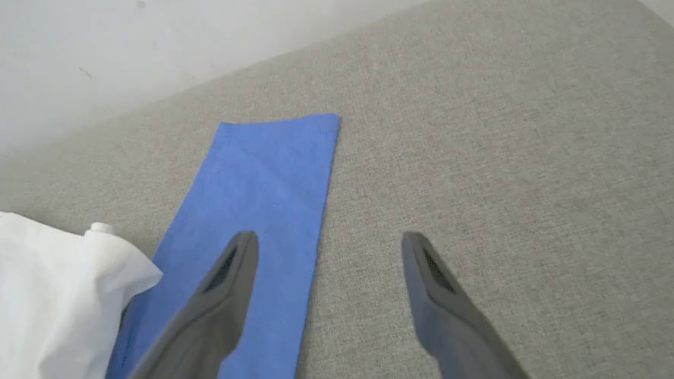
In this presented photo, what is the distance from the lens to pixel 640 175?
0.662ft

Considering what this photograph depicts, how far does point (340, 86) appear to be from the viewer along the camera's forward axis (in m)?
0.308

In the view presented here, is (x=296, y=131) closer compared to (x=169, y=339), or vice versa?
(x=169, y=339)

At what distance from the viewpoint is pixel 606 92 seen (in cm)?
24.0

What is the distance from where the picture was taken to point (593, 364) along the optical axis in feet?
0.521

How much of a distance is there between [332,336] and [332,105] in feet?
0.578

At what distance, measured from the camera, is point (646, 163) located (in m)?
0.205

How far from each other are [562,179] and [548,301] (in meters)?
0.073

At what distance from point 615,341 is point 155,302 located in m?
0.243

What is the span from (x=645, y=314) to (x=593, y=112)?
4.98 inches

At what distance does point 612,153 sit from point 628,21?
140mm

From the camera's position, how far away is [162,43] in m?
0.471

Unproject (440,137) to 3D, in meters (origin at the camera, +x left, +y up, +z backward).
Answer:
(-0.068, 0.034, -0.248)

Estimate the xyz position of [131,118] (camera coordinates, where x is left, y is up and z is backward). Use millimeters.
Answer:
(214, 74, -385)

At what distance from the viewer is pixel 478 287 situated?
187 mm

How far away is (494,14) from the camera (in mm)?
318

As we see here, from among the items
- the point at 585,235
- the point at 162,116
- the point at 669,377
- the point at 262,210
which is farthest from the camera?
the point at 162,116

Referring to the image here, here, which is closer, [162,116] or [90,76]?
[162,116]

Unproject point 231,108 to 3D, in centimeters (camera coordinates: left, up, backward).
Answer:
(9.6, 7.3, -33.6)

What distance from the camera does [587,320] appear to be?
16.8 cm

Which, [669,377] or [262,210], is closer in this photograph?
[669,377]

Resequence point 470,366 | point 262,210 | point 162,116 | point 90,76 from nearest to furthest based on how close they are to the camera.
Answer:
point 470,366
point 262,210
point 162,116
point 90,76

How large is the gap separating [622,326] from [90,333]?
9.79 inches
